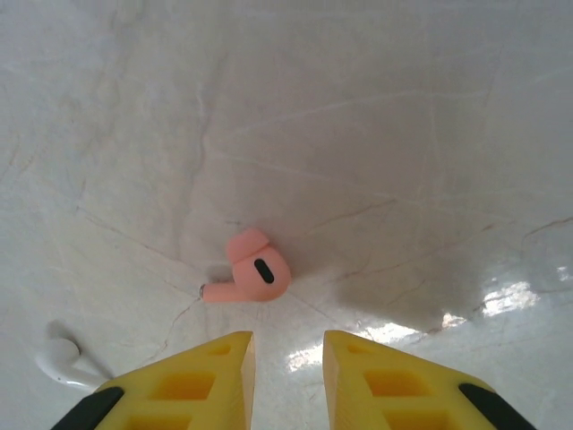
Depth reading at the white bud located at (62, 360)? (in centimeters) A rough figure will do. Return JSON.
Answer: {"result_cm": 14}
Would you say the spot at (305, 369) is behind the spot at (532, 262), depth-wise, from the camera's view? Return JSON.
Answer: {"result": true}
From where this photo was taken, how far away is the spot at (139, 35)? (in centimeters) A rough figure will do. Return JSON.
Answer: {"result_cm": 10}
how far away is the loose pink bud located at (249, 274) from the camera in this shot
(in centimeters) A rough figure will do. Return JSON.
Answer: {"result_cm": 10}
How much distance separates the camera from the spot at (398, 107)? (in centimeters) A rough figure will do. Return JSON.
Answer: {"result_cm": 8}
